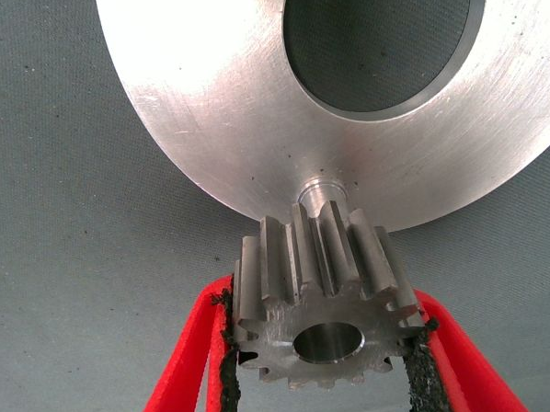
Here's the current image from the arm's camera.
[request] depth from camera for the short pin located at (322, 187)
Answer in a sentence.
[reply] The short pin located at (322, 187) sits about 4.3in away.
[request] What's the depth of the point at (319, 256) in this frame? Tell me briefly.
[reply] 2.9in, roughly.
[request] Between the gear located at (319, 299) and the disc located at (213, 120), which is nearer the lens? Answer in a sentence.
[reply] The gear is closest.
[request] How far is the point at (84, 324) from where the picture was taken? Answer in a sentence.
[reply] It's 6.1in away.
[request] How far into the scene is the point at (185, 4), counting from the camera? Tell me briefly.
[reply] 3.2in, roughly.
